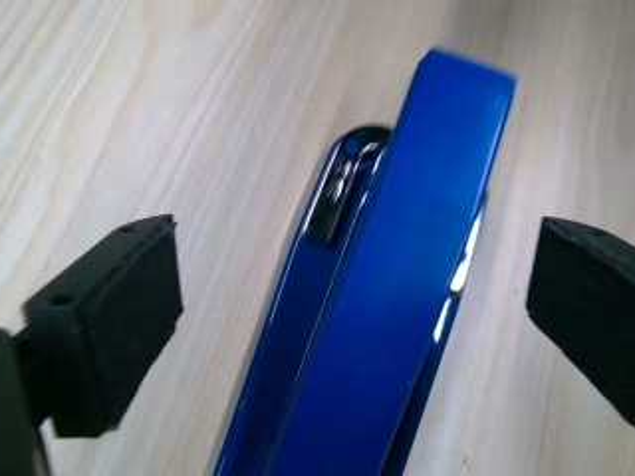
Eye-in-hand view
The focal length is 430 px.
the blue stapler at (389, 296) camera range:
9 cm
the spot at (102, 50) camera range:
17 cm
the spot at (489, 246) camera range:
15 cm
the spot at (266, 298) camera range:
14 cm
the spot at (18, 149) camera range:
15 cm
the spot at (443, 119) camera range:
10 cm
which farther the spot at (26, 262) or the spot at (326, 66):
the spot at (326, 66)
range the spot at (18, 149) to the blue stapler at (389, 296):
14 cm
